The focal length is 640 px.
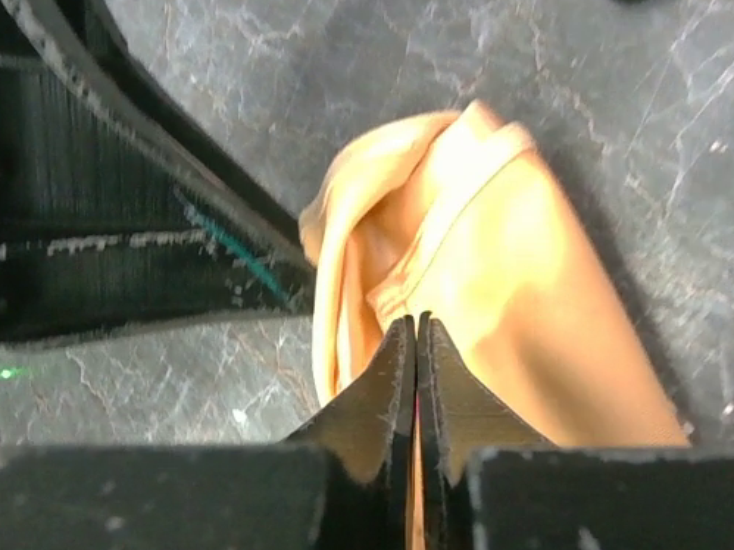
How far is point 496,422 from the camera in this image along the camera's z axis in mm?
86

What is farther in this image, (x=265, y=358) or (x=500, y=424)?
(x=265, y=358)

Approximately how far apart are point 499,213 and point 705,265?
1.96 inches

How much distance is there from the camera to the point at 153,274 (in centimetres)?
16.0

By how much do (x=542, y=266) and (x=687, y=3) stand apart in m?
0.077

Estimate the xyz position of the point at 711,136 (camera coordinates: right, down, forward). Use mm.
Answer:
(82, -33, 144)

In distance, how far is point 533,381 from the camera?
0.495 feet

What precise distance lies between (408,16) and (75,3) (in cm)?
10.1

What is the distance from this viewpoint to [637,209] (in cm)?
15.3

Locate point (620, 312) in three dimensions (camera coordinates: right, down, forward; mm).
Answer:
(60, 9, 146)

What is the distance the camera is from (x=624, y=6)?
16.1cm

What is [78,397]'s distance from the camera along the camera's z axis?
0.996 feet

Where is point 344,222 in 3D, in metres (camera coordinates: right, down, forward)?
(-0.005, -0.014, 0.166)

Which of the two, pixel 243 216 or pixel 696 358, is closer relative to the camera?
pixel 696 358

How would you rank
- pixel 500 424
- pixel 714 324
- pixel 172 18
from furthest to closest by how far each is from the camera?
pixel 172 18
pixel 714 324
pixel 500 424

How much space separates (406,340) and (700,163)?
0.084 m

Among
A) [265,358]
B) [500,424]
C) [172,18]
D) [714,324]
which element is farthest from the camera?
[172,18]

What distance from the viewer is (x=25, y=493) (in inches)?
1.37

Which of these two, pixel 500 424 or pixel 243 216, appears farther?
pixel 243 216

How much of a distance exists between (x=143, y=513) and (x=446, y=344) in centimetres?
9.3

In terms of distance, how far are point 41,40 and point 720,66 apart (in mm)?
148

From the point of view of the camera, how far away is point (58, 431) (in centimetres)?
31.2

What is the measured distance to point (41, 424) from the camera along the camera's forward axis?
0.322 metres
